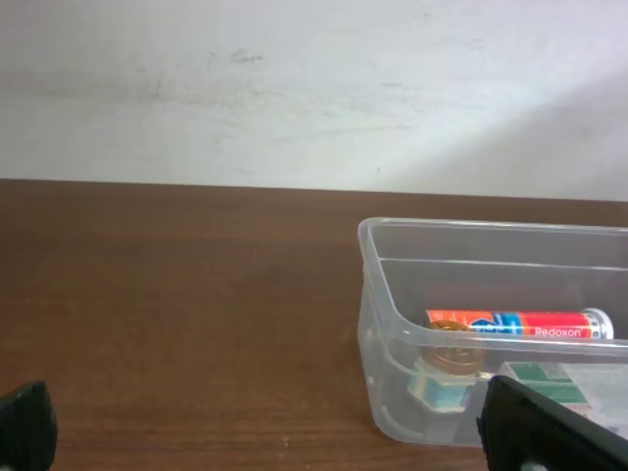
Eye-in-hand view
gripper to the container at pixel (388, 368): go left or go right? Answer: I'm going with right.
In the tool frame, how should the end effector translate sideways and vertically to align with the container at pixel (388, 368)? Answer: Move the gripper 6.7 cm to the right and 10.0 cm down.
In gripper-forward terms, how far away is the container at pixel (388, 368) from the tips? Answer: Estimated 12.4 cm.
